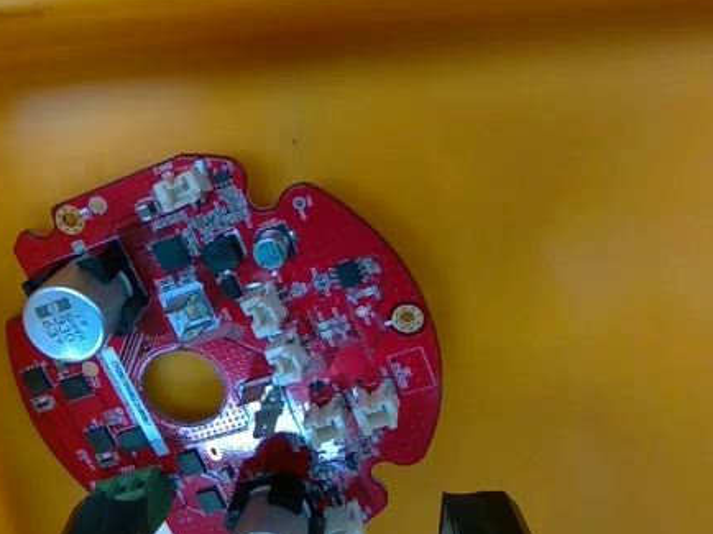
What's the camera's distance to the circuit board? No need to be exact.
0.13 m

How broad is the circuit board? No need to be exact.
0.09 m

